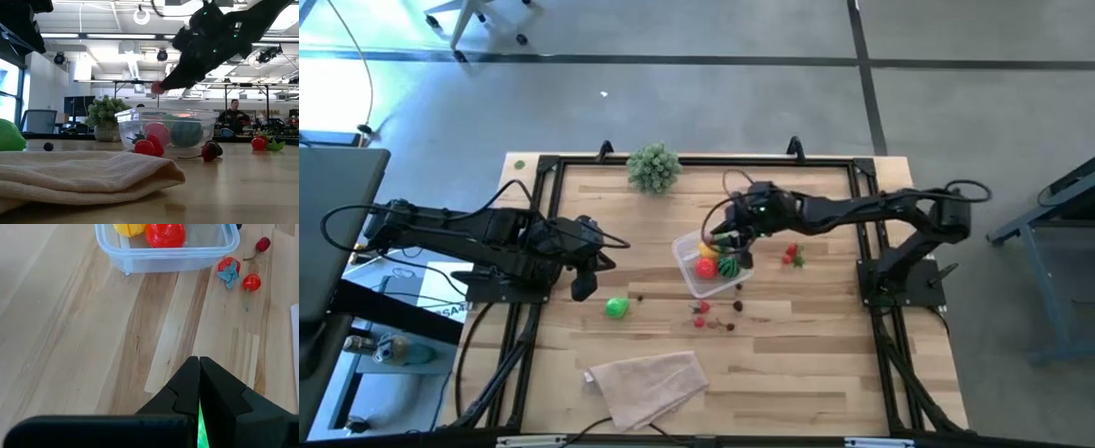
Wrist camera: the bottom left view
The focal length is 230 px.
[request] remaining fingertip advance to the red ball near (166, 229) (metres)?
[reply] 0.231 metres
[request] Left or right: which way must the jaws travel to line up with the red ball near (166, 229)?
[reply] left
